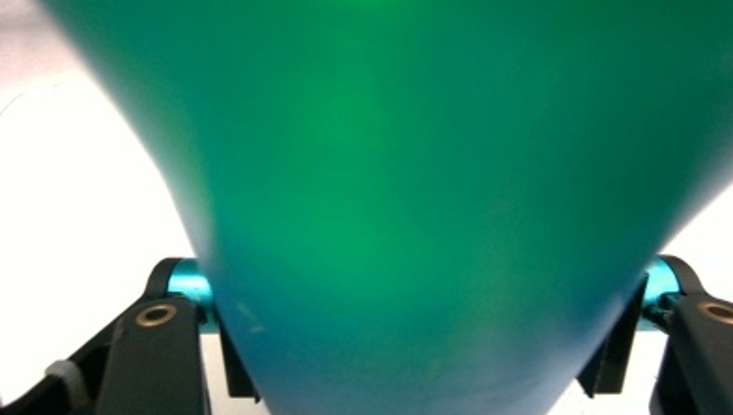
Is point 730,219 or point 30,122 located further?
point 30,122

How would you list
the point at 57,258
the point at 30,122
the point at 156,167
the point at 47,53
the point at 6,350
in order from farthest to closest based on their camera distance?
the point at 47,53, the point at 30,122, the point at 156,167, the point at 57,258, the point at 6,350

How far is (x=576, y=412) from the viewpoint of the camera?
0.141 m

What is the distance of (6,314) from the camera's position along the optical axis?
0.169 metres

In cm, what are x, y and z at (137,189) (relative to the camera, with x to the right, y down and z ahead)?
(-12.1, -0.9, 21.3)

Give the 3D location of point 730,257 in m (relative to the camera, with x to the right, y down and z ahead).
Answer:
(0.162, 0.022, 0.180)

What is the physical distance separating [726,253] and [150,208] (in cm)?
27.3

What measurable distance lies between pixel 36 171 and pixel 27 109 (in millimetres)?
67

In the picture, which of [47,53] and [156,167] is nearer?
[156,167]

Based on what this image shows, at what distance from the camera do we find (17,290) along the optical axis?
0.577 feet

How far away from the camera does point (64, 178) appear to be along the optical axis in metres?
0.219

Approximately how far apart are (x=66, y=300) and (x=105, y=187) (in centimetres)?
6.6

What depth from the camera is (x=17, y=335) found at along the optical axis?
6.40 inches

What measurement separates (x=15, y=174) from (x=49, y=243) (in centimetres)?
6.3

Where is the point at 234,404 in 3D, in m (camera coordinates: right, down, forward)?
(-0.044, 0.065, 0.134)

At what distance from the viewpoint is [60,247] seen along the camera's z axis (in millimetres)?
190

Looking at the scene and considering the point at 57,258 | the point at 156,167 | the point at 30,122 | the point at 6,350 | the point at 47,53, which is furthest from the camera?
the point at 47,53

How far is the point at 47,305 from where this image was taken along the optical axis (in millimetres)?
171

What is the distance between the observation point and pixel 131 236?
0.194 meters

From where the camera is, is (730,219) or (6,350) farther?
(730,219)

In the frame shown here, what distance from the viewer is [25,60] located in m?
0.297

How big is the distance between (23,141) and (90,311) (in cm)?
14.0
